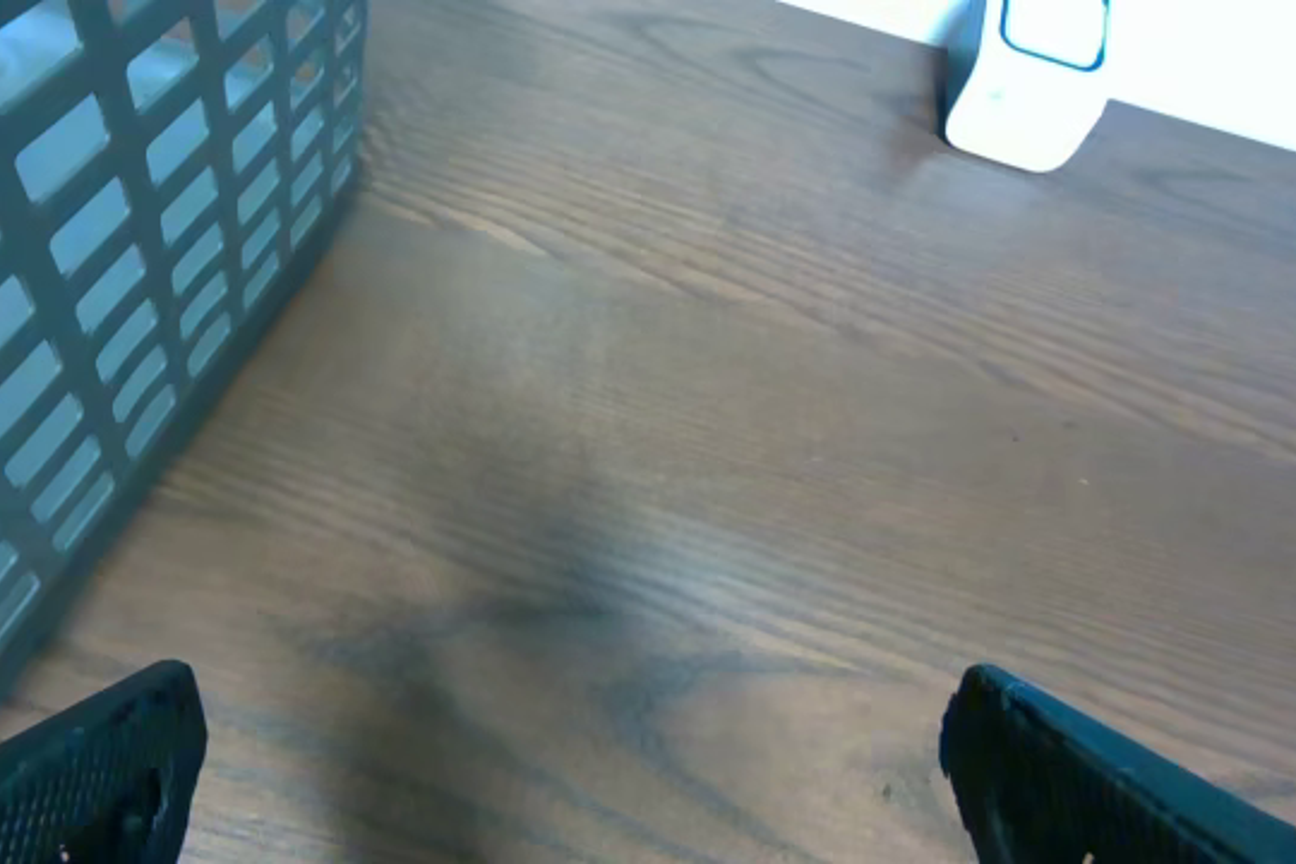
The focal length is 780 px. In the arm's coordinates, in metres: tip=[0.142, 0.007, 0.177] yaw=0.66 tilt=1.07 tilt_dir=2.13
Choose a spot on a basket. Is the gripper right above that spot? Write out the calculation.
Basket: pixel (75, 157)
Spot straight below the gripper: below the picture
Gap right in the picture ≈ -0.105 m
Gap up in the picture ≈ 0.119 m
Picture right, in the arm's axes = (cos(yaw), sin(yaw)) = (cos(0.66), sin(0.66)) = (0.790, 0.613)
Picture up, in the arm's axes = (-sin(yaw), cos(yaw)) = (-0.613, 0.790)
Move = gap right × picture right + gap up × picture up = -0.105 × (0.790, 0.613) + 0.119 × (-0.613, 0.790) = (-0.156, 0.030) m
Target = tip + move = (0.142, 0.007) + (-0.156, 0.030) = (-0.014, 0.037) m
Distance to move = √((-0.156)² + 0.030²) = 0.159 m
Lined up (within 0.02 m)? 0.159 ≥ 0.02, so no
